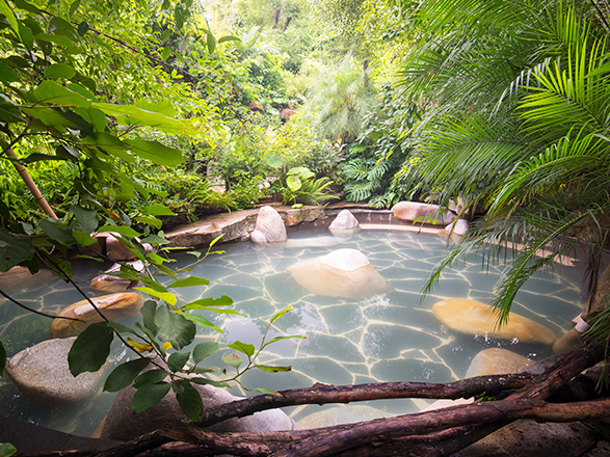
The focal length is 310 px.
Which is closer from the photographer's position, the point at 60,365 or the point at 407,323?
the point at 60,365

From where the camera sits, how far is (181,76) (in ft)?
5.68

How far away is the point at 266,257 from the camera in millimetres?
5351

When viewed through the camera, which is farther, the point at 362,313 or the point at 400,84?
the point at 362,313

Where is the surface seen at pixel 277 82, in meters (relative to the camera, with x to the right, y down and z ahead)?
(-1.16, -5.92, 12.63)

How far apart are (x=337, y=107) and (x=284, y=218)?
159 inches

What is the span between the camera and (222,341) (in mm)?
2896

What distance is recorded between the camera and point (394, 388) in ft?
3.58

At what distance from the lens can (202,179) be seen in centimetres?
574

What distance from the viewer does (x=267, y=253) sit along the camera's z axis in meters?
5.52

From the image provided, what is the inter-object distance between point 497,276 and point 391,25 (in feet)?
12.5

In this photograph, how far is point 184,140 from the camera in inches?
167

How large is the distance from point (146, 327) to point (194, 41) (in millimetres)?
2583

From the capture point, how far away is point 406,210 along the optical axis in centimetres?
740

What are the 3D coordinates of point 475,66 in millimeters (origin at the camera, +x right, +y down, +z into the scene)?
(1055, -1014, 2063)

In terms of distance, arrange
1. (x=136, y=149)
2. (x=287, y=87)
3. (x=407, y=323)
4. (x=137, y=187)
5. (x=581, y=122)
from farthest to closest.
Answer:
(x=287, y=87) → (x=407, y=323) → (x=581, y=122) → (x=137, y=187) → (x=136, y=149)

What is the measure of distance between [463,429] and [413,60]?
238 cm

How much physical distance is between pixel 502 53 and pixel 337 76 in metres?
7.06

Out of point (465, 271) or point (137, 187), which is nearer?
point (137, 187)

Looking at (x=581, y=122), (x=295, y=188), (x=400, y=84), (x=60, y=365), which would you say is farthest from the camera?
(x=295, y=188)

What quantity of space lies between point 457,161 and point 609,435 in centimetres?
141

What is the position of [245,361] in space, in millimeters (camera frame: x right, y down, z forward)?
(-519, 1143, 2645)

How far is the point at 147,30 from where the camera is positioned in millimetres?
2285
